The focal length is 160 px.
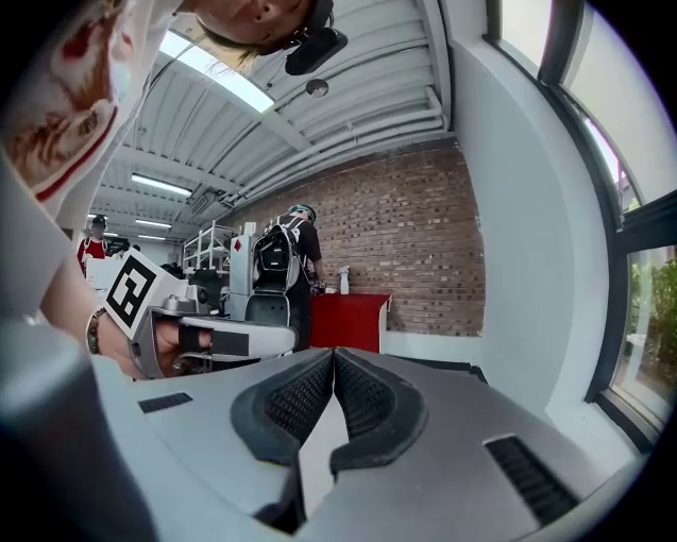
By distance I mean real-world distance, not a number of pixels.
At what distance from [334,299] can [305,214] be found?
792mm

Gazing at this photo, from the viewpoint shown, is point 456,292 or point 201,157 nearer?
point 456,292

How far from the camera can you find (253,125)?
145.9cm

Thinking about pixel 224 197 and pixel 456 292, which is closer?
pixel 456 292

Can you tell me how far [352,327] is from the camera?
47.08 inches

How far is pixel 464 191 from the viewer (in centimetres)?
129.3

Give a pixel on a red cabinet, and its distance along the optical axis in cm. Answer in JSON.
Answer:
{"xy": [350, 320], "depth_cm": 120.6}

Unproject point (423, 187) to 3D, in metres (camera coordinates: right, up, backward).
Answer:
(0.928, 0.898, -1.498)

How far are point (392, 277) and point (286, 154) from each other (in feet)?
7.95

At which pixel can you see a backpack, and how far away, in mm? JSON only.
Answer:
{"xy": [281, 266], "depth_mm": 1023}

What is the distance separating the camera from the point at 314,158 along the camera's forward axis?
6.001 ft

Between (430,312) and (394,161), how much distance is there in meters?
1.77

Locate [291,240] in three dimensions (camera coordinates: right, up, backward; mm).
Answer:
(-306, 198, -1009)

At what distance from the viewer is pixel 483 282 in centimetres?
122.2

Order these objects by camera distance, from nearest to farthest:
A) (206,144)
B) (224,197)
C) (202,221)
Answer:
(206,144), (224,197), (202,221)

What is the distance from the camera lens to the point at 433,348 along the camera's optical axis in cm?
139.2

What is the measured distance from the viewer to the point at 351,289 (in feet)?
6.16

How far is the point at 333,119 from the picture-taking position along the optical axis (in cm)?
152.3

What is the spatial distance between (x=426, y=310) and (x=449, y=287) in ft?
1.04
